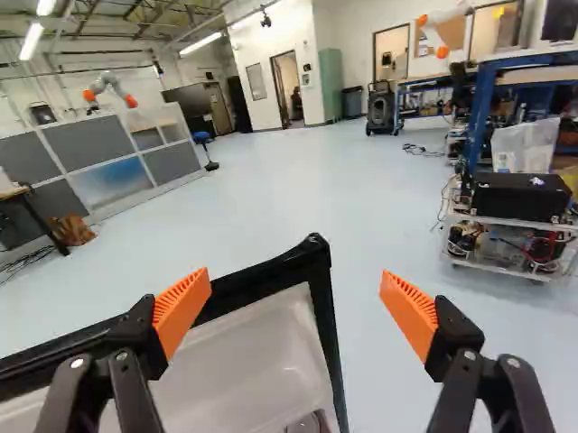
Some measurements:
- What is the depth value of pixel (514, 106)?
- 2.31 metres
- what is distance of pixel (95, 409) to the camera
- 0.09 metres
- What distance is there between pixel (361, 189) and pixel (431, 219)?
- 0.84 metres
